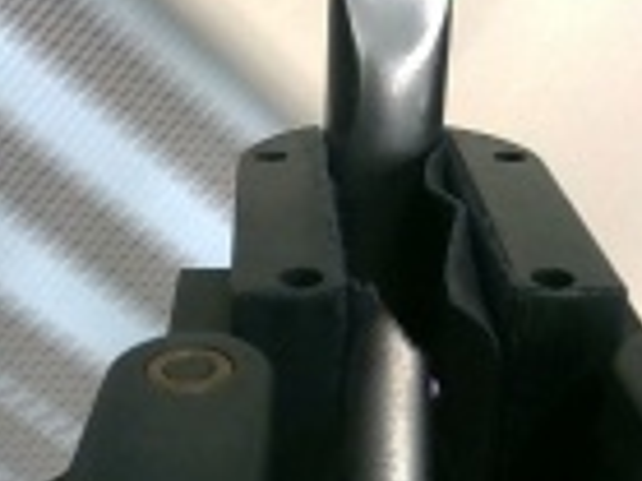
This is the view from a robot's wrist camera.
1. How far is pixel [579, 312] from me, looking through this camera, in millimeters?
~78 mm.
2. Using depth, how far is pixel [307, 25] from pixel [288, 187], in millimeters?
~86 mm.
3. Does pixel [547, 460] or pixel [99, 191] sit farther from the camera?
Pixel [99, 191].
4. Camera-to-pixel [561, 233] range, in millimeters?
~86 mm.
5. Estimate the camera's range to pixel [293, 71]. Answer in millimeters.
~173 mm.
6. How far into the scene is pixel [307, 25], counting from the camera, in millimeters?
~173 mm.
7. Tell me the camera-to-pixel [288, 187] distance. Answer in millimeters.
~93 mm.
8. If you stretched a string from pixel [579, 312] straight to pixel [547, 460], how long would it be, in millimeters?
~13 mm.
